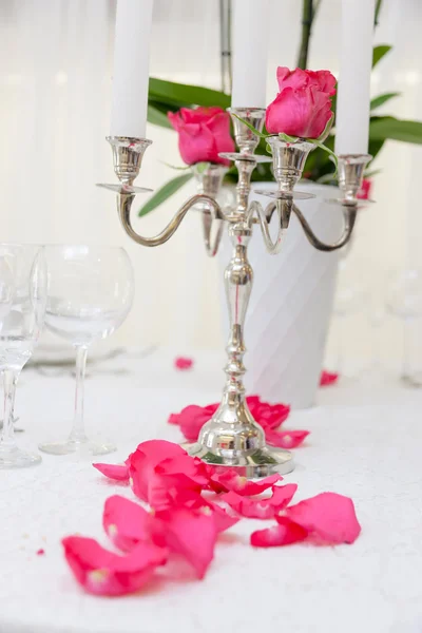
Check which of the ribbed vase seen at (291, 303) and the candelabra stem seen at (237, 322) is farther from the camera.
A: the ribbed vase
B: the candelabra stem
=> A
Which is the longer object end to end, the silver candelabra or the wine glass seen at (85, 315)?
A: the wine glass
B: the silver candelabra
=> B
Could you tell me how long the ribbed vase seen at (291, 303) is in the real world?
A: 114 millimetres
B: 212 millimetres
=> B
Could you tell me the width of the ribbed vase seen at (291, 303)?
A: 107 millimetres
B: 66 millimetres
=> A
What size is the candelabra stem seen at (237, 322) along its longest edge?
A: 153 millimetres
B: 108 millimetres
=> A
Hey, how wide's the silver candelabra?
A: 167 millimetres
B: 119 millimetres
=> A
